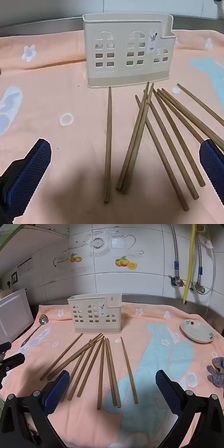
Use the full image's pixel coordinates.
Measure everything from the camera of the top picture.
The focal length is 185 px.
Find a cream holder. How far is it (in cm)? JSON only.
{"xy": [128, 51], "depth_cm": 35.3}
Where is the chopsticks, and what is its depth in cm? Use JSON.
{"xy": [157, 143], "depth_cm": 26.8}
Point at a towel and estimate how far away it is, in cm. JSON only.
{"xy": [51, 105], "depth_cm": 33.0}
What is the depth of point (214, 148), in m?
0.091
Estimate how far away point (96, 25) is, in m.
0.309
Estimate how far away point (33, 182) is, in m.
0.078
